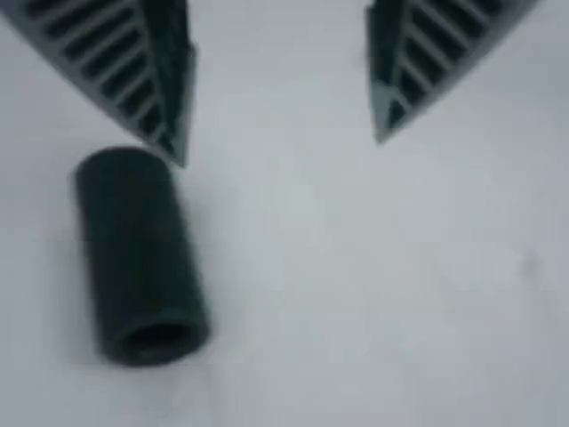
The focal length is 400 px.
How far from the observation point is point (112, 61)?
0.068 m

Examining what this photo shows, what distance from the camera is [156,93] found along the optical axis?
77 millimetres

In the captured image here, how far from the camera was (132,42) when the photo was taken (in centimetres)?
6.8

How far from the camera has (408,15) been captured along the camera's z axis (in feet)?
0.226

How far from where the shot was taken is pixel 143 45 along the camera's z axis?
0.069 metres

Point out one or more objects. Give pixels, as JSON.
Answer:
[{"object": "white sheet", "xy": [399, 293]}, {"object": "black sleeve", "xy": [142, 257]}]

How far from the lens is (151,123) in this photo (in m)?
0.083
